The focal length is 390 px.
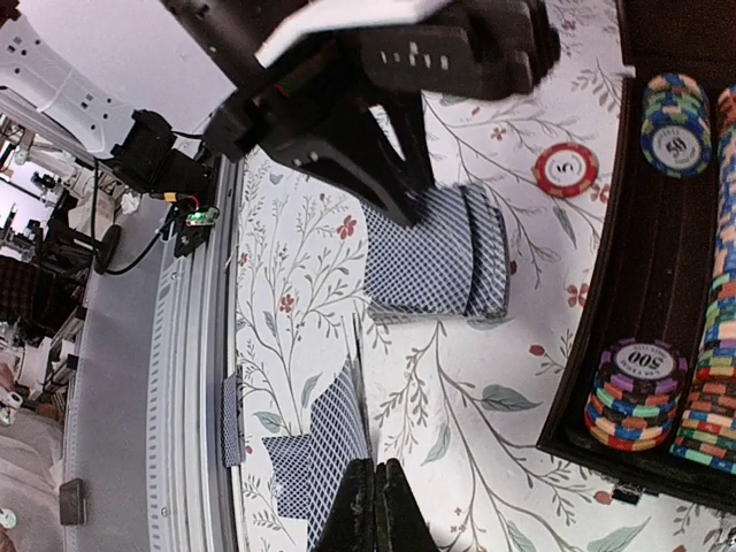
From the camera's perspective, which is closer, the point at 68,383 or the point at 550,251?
the point at 550,251

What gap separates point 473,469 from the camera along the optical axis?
0.181 meters

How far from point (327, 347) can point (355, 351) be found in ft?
0.085

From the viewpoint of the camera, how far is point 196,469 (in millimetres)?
303

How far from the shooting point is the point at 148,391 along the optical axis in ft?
1.296

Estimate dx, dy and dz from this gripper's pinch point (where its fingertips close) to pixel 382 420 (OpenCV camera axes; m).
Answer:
(0.006, 0.035, 0.129)

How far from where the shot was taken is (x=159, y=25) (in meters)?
0.464

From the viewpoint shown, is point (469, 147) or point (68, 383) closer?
point (469, 147)

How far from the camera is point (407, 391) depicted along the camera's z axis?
0.220 metres

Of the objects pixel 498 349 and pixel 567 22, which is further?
pixel 567 22

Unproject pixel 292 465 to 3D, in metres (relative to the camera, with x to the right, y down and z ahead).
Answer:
(-0.053, 0.131, 0.243)

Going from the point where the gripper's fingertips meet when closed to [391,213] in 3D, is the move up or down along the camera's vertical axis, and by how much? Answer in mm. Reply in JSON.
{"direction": "up", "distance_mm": 81}

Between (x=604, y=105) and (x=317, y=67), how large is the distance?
0.192m

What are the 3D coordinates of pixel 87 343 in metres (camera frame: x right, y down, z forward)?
(-0.546, 0.135, 0.617)

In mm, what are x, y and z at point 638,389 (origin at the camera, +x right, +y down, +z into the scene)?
(103, 44, 121)

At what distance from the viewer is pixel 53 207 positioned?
276.6 cm

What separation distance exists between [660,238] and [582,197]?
54 millimetres

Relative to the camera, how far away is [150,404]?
38.4cm

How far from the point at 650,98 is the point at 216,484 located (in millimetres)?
416

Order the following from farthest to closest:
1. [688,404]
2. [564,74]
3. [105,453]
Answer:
[105,453] > [564,74] > [688,404]

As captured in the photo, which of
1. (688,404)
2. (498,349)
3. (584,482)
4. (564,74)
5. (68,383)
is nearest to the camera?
(688,404)

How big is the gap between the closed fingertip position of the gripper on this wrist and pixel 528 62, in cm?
11.0

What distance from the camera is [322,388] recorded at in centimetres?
25.7

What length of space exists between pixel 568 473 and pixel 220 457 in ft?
0.896

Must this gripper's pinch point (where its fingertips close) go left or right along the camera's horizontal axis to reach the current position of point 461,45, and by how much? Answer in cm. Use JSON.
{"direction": "right", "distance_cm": 1.9}

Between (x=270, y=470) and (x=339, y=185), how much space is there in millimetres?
206

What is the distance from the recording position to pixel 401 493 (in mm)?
73
